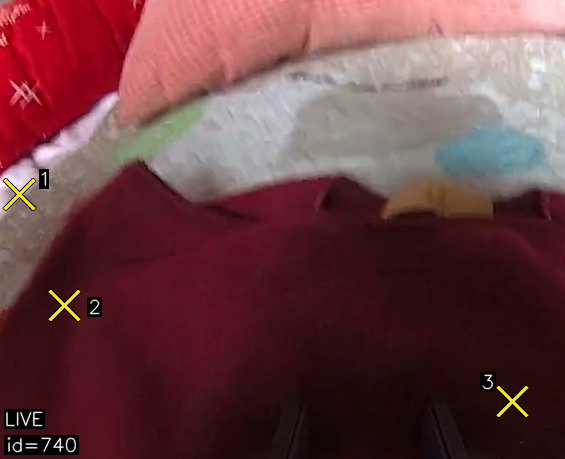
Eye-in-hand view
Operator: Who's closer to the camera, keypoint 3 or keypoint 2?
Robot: Keypoint 3.
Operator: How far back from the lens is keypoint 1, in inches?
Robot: 13.9 inches.
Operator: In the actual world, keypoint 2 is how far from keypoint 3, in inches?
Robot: 6.6 inches.
